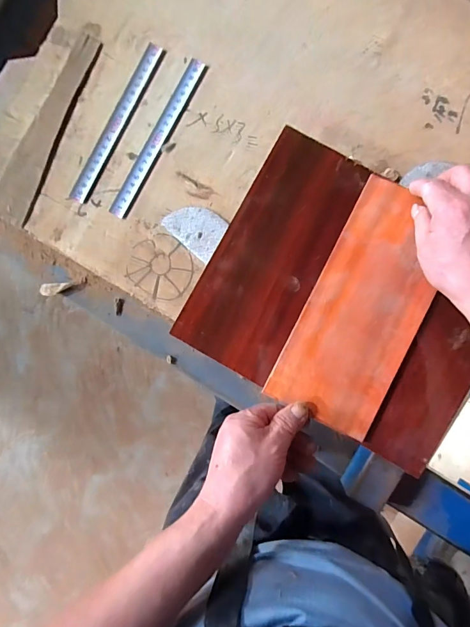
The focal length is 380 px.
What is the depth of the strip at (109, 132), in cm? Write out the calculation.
Opposite edges: (158, 46), (76, 202)
Actual span: about 20.4 cm
Span in pixels = sqrt((158 - 76)^2 + (202 - 46)^2) = 176 px
Distance from the camera = focal length * actual span / span in pixels = 380 * 20.4 / 176 = 44.0 cm
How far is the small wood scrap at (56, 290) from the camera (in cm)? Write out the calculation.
Opposite edges: (39, 289), (73, 286)
Actual span: about 4.1 cm
Span in pixels = sqrt((73 - 39)^2 + (289 - 286)^2) = 34 px
Distance from the camera = focal length * actual span / span in pixels = 380 * 4.1 / 34 = 45.8 cm
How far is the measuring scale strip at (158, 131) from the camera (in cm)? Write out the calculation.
Opposite edges: (200, 61), (116, 215)
Actual span: about 20.3 cm
Span in pixels = sqrt((200 - 116)^2 + (215 - 61)^2) = 175 px
Distance from the camera = focal length * actual span / span in pixels = 380 * 20.3 / 175 = 44.1 cm
